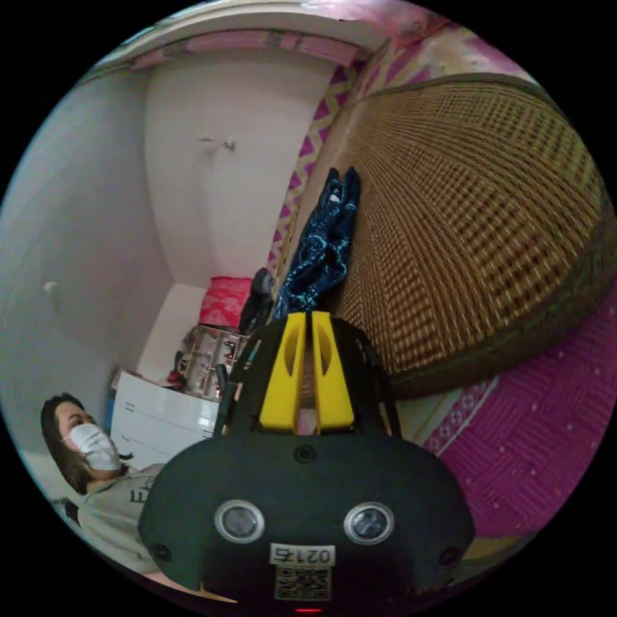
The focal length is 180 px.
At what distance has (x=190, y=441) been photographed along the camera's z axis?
222.0cm

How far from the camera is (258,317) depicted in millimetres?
1072

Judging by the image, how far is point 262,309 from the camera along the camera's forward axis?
107.6cm
